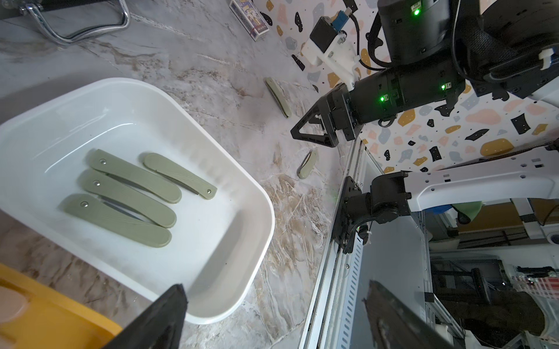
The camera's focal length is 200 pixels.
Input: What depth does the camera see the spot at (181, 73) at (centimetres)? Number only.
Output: 32.1
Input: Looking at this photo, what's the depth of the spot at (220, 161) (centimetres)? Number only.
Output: 26.4
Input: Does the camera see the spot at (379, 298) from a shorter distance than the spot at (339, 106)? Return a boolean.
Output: true
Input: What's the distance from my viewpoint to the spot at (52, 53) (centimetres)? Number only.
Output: 22.3
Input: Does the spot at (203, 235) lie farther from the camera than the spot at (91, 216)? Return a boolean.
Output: true
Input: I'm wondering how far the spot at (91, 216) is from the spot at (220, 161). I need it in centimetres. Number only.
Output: 14.1
